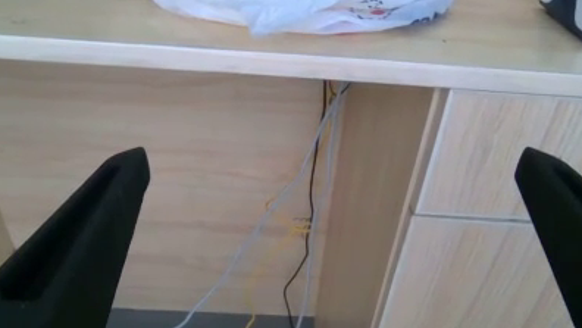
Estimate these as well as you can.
Measured from the camera, the closer of the point at x=244, y=16 and the point at x=275, y=189 is the point at x=244, y=16.
The depth of the point at x=49, y=178 is 103.4 centimeters.
By my estimate, the point at x=231, y=0 is 33.9 centimeters from the camera.
Seen from the camera, the point at x=31, y=55 lies at a depth of 39.3 centimeters.
From the lens, the point at x=49, y=174 is about 102.9 centimeters away.
The point at x=146, y=130 and the point at x=31, y=55 are 56.2 centimeters apart.
